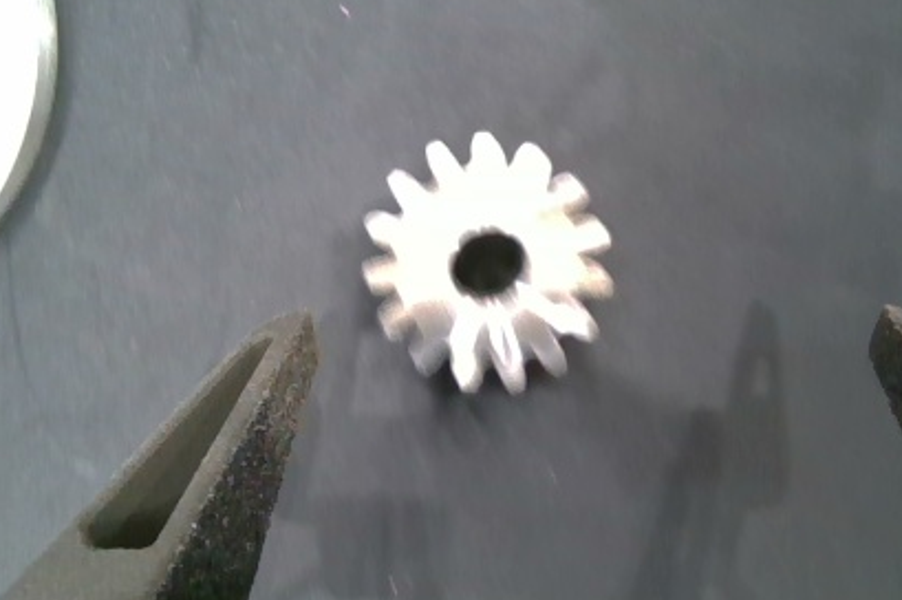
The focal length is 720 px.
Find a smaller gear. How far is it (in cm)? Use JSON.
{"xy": [486, 274], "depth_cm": 15.1}
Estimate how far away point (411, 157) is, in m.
0.17
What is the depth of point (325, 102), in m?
0.17
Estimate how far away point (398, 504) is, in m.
0.18
